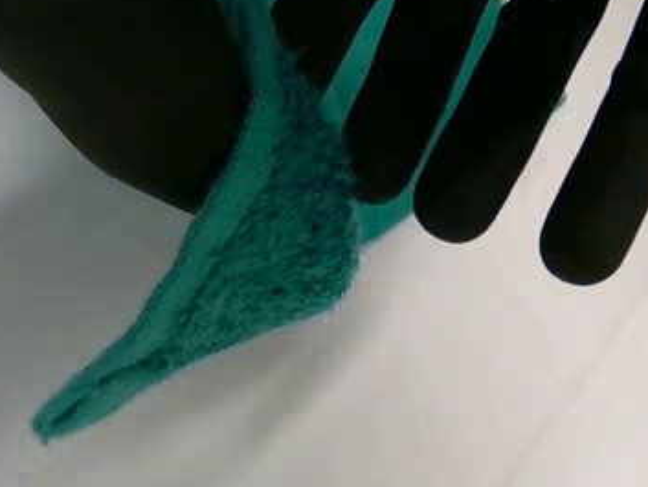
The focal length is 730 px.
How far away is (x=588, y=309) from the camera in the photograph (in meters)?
0.384

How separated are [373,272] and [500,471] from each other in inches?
4.16

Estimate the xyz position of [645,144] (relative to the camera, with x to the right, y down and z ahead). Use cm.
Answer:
(5.2, -1.6, 11.4)

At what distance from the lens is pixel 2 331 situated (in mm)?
221

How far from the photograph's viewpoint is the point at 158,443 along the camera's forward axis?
23.6cm

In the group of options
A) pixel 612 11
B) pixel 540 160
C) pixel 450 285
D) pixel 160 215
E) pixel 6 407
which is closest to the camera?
pixel 6 407

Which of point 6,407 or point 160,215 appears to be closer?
point 6,407

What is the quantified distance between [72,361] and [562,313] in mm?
248

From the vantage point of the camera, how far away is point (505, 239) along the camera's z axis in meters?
0.363

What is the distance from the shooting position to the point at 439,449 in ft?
0.986

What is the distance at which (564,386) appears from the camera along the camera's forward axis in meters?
0.355

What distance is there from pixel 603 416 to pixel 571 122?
174 mm

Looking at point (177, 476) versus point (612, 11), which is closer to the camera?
point (177, 476)

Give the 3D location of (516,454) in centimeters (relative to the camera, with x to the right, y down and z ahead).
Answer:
(8.8, 9.7, 32.4)

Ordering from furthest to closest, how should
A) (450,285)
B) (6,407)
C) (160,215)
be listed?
(450,285)
(160,215)
(6,407)

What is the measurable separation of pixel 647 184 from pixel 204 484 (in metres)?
0.179

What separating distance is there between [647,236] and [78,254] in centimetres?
34.4

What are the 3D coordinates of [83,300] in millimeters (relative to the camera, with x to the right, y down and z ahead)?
(-77, 18, 237)

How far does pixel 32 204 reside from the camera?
0.780ft

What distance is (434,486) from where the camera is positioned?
11.54 inches

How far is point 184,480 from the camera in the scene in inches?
9.34

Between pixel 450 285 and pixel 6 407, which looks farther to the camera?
pixel 450 285

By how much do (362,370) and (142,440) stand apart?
0.094m
